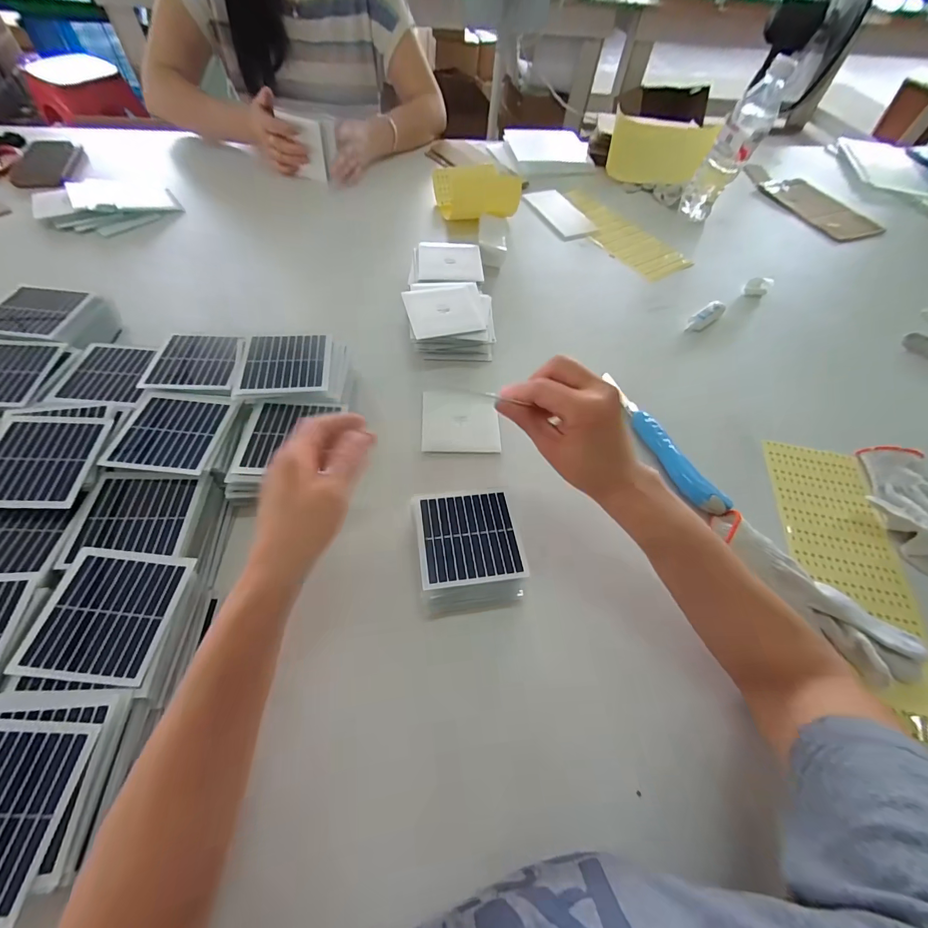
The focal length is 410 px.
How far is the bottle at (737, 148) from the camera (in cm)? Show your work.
Opposite edges: (791, 57), (688, 218)
Actual span across the line of sight ≈ 33.0 cm
Span in pixels = √((791 − 688)² + (218 − 57)²) = 191 px
Distance = focal length × actual span / span in pixels = 410 × 33.0 / 191 = 70.8 cm
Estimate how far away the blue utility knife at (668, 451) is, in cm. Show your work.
Opposite edges: (602, 375), (731, 512)
Actual span across the line of sight ≈ 21.3 cm
Span in pixels = √((731 − 602)² + (512 − 375)²) = 188 px
Distance = focal length × actual span / span in pixels = 410 × 21.3 / 188 = 46.5 cm
